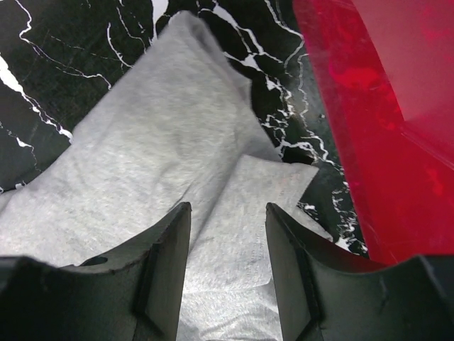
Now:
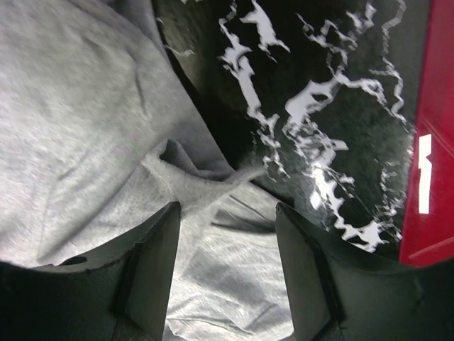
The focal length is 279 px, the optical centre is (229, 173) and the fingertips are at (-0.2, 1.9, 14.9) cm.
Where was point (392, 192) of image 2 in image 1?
[345, 212]
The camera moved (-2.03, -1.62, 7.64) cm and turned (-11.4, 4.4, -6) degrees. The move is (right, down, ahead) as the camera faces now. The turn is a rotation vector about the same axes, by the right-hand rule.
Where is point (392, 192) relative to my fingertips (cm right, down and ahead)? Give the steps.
In image 1: (345, 212)
Lens distortion: small
With the camera's turn undone = (345, 212) rotated by (11.4, -4.4, 6) degrees = (318, 166)
Shift in x = 318 - 392 = -74 px
Pixels from centre = 318 - 229 = 89 px
Depth = (focal length * move right - pixels from centre * move ahead) / shift = (279 * (-2.03) - 89 * 7.64) / (-74) = (-566.37 - 679.96) / (-74) = -1246.33 / (-74) = 16.8 cm
Right of the camera = (x - centre x) * depth / focal length = (392 - 229) * 16.8 / 279 = 9.8 cm
Down from the camera = (y - centre y) * depth / focal length = (192 - 173) * 16.8 / 279 = 1.1 cm
From the fingertips = (right, down, depth) - fingertips = (9.8, 1.1, 16.8) - (-0.2, 1.9, 14.9) = (10.0, -0.8, 1.9) cm
Would closing now pinch that exact spot? no
